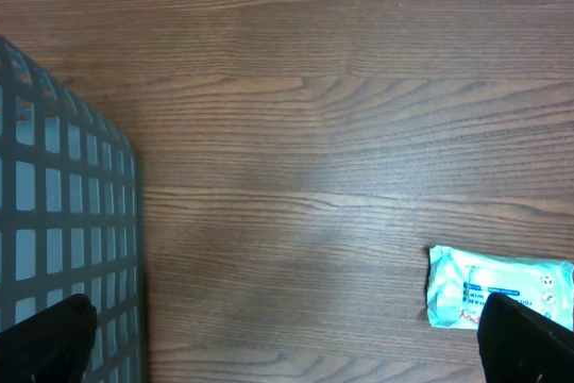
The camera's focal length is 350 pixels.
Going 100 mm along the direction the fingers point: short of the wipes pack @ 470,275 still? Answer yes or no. Yes
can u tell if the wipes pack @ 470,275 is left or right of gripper Right
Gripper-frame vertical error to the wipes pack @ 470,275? Down by 134 mm
